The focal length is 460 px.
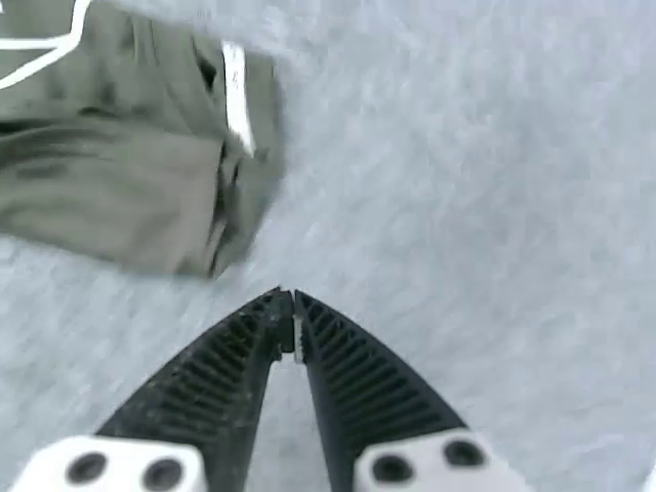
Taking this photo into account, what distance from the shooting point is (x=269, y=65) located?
0.860 ft

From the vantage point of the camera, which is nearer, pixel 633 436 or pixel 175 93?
pixel 175 93

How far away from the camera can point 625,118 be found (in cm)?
33.4

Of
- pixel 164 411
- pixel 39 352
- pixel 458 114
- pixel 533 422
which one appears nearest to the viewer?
pixel 164 411

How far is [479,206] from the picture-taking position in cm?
31.3

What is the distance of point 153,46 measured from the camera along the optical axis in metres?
0.24

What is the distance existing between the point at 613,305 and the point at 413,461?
1.134 ft

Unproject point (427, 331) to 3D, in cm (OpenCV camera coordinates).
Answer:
(7.1, 6.2, 31.2)

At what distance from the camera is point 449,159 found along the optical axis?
30.2 cm

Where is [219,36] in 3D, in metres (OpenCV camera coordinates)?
(-0.056, -0.110, 0.254)

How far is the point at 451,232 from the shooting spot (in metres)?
0.31

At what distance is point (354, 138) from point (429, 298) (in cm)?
11.6

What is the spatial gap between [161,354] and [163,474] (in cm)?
20.6

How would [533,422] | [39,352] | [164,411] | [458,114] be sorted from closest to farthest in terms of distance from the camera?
[164,411] → [39,352] → [458,114] → [533,422]

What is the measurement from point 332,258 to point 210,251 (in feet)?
0.24

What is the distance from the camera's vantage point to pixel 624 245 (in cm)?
34.9

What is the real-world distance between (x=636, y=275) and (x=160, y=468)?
0.39m

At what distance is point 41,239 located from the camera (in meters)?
0.24

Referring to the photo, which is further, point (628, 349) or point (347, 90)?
point (628, 349)

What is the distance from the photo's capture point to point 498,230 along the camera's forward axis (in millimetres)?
319

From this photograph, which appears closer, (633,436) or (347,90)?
(347,90)

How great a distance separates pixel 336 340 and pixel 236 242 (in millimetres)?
168

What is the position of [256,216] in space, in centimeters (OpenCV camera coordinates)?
(-3.8, -1.3, 27.1)
